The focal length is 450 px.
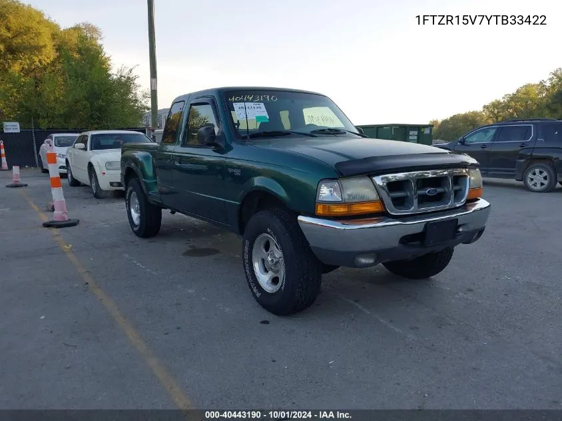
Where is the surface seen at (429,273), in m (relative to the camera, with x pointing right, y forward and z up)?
(1.49, 4.47, -0.63)

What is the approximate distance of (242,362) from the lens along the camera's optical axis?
299 cm

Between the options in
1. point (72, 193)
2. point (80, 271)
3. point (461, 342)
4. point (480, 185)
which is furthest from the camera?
point (72, 193)

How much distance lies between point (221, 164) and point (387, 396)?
2.58 metres

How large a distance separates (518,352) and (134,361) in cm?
263

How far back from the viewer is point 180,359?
9.97 ft

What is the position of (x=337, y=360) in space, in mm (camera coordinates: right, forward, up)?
(383, 3004, -1009)

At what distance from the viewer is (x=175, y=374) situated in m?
2.85

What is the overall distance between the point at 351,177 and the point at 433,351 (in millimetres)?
1350

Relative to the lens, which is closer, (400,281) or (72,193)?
(400,281)

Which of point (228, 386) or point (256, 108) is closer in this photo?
point (228, 386)

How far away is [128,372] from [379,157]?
2.29 metres

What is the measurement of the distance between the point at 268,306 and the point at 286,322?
232 mm

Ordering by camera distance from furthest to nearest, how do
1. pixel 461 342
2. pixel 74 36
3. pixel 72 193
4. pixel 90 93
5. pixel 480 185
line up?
1. pixel 74 36
2. pixel 90 93
3. pixel 72 193
4. pixel 480 185
5. pixel 461 342

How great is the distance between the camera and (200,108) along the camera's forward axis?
16.0 feet

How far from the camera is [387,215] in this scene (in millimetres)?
3290

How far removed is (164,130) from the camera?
565cm

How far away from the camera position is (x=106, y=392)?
2673 millimetres

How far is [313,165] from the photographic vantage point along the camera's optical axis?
330 centimetres

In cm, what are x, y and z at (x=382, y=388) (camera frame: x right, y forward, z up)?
(61, 267, -107)

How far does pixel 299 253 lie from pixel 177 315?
1.20 metres

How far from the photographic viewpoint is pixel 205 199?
15.3 ft

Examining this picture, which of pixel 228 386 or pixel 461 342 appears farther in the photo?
pixel 461 342
